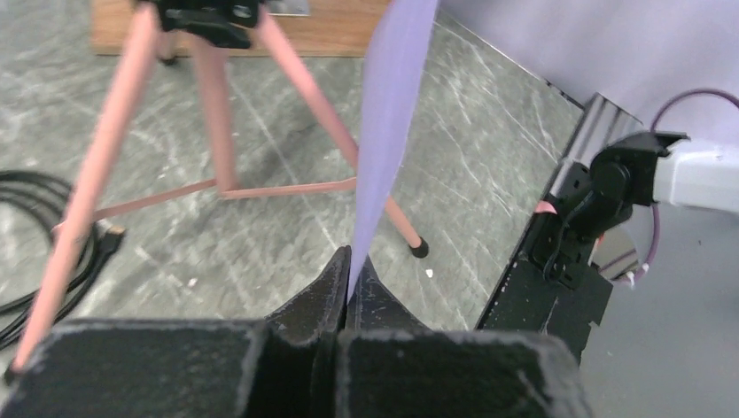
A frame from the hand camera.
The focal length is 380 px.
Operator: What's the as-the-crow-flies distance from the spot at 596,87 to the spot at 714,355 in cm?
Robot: My estimate is 44.3 cm.
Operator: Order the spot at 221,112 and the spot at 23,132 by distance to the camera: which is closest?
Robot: The closer one is the spot at 221,112.
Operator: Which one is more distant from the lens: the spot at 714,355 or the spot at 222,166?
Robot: It would be the spot at 714,355.
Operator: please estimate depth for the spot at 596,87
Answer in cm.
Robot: It's about 66.6 cm away.
